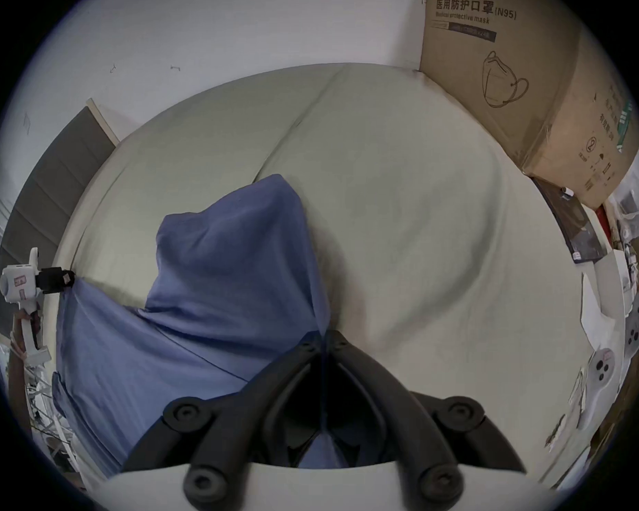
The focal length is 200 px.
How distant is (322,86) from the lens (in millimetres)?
314

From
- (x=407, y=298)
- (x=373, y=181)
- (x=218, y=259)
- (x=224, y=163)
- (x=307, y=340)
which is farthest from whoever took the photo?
(x=224, y=163)

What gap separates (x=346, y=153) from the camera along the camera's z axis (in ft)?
0.646

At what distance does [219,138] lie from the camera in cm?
25.1

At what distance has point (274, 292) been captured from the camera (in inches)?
5.40

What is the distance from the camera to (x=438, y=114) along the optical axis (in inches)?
9.67

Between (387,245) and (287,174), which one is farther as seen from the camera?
(287,174)

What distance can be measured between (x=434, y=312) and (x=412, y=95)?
0.419 metres

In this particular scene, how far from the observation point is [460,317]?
4.56 inches

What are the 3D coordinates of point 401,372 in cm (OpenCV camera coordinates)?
(5.4, 7.7, 10.7)

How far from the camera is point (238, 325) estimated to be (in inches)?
5.01

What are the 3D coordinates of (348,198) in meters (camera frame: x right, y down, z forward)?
(0.026, -0.050, 0.168)

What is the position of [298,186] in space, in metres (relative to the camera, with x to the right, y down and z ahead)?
(-0.020, -0.066, 0.180)

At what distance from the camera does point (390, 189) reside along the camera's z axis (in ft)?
0.556

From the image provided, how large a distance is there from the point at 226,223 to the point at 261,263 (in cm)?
5.0

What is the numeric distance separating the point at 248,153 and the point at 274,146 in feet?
0.114

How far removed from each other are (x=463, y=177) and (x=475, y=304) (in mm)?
146

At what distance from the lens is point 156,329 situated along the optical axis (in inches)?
5.27

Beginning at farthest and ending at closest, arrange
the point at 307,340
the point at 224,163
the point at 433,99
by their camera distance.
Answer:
the point at 433,99
the point at 224,163
the point at 307,340

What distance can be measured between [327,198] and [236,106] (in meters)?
0.357

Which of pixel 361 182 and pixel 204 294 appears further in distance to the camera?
pixel 361 182

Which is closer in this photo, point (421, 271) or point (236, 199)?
point (421, 271)

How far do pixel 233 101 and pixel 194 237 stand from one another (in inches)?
15.70
